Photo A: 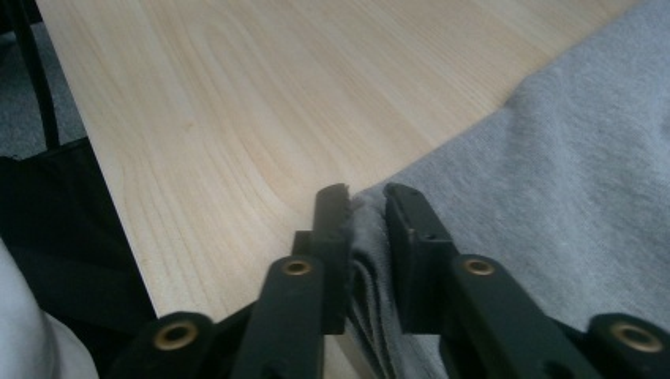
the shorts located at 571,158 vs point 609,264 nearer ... point 609,264
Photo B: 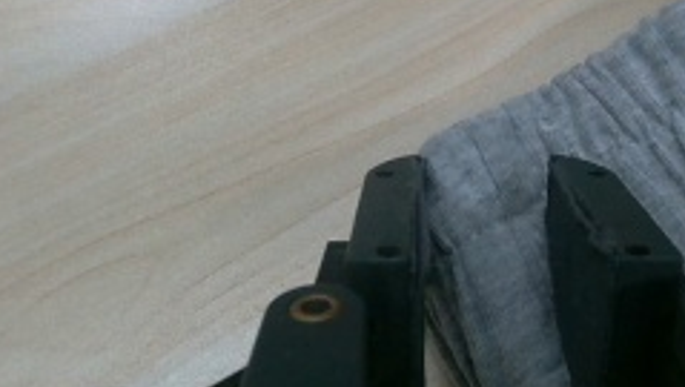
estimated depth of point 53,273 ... 13.3cm
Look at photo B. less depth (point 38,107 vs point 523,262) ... point 523,262
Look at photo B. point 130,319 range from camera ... 12.9cm
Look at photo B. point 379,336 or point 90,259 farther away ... point 90,259
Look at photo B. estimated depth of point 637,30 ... 13.4cm
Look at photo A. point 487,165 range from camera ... 11.4cm
